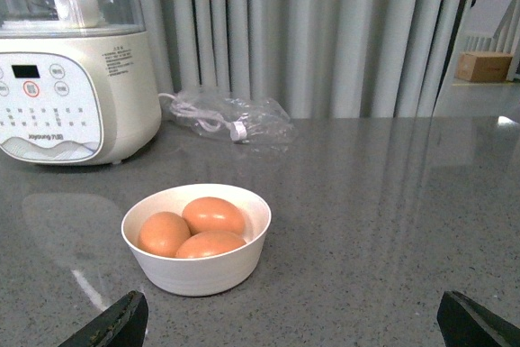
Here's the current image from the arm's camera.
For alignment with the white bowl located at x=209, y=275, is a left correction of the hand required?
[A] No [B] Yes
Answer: B
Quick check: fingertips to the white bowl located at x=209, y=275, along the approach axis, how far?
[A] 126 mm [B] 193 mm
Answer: A
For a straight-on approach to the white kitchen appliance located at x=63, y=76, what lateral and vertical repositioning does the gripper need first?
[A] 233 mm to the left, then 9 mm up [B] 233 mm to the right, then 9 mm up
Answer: A
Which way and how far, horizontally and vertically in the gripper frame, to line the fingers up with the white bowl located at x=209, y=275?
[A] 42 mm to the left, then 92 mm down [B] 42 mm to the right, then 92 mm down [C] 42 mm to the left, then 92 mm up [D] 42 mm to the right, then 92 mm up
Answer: A
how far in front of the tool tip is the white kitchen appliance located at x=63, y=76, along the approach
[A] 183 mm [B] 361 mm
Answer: B
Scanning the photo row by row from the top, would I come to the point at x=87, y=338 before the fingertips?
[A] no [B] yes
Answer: A
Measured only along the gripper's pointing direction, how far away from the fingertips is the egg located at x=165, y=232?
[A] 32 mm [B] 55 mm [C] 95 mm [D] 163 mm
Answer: D
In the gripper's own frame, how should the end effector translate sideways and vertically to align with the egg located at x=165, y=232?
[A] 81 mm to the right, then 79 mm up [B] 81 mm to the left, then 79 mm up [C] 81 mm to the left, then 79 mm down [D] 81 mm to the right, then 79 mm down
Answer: C
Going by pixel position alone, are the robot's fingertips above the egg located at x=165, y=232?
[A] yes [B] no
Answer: B
